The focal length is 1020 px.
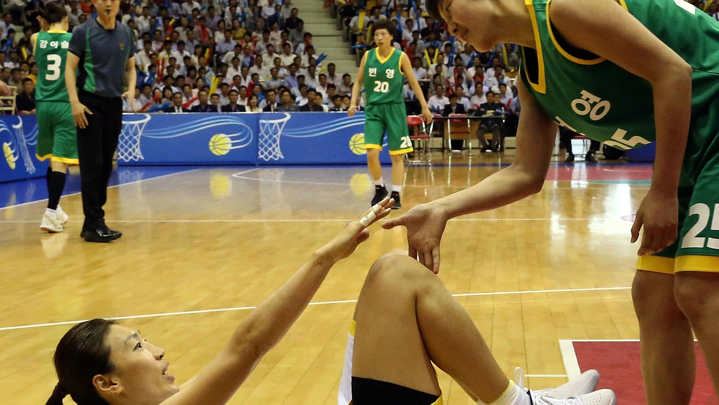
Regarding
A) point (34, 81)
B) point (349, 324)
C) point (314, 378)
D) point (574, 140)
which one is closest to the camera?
point (314, 378)

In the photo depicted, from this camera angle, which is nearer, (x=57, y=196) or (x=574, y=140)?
(x=57, y=196)

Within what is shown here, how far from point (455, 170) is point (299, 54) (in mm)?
7718

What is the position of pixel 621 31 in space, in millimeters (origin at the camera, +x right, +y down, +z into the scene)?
(553, -361, 2108)

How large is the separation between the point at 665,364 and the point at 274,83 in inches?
715

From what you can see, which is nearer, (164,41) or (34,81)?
(34,81)

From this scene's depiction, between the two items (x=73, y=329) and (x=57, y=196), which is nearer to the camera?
(x=73, y=329)

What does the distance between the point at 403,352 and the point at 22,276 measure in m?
4.72

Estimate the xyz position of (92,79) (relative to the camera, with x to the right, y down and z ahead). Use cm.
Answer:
(-209, -97, 821)

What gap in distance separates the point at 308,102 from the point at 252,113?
1628 mm

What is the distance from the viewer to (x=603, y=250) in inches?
271

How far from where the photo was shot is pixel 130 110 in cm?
1746

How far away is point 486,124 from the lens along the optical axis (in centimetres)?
1899

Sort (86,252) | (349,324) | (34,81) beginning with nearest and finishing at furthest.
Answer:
(349,324), (86,252), (34,81)

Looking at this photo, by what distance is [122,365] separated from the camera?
7.54 feet

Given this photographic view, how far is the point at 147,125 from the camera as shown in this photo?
56.2 feet

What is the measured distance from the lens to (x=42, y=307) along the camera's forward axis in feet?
17.8

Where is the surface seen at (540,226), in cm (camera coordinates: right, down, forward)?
(150, 20, 836)

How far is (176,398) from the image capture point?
2.13m

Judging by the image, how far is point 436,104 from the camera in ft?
64.4

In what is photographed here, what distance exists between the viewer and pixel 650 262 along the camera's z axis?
2.45m

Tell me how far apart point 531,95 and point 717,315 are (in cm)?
73

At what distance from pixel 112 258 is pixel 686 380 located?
5.29 meters
